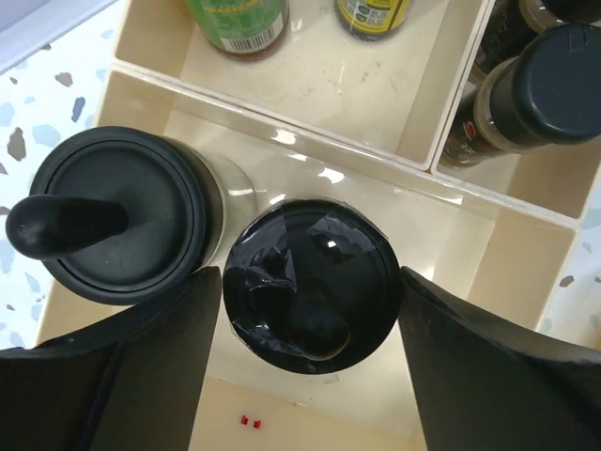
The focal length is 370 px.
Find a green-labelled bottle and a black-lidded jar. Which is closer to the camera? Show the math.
Green-labelled bottle: at (239, 23), depth ≈ 17.5 cm
Black-lidded jar: at (310, 249), depth ≈ 11.7 cm
Compare the depths: 11.7 < 17.5
Closer to the camera: black-lidded jar
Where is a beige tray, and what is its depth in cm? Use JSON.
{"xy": [512, 235], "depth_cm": 21.2}
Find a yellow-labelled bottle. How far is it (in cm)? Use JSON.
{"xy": [376, 14], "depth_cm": 19.0}
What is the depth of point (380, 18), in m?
0.194
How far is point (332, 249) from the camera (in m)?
0.117
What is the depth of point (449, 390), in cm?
9.2
